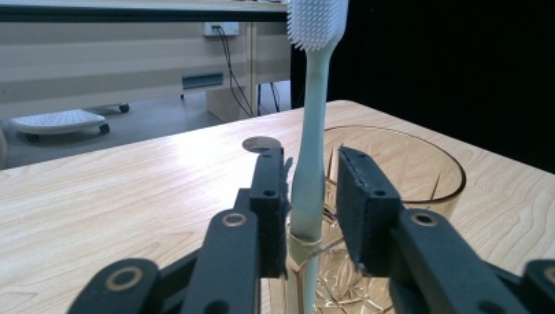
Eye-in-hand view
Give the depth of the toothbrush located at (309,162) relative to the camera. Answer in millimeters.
About 100 mm from the camera.
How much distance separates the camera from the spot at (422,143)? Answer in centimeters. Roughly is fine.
Around 16 cm.
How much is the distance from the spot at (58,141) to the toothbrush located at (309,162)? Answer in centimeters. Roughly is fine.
Best guess: 195 cm.
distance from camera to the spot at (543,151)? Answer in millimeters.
896 mm or so.
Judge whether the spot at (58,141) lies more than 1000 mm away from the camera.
Yes.
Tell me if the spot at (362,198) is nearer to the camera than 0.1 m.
Yes.
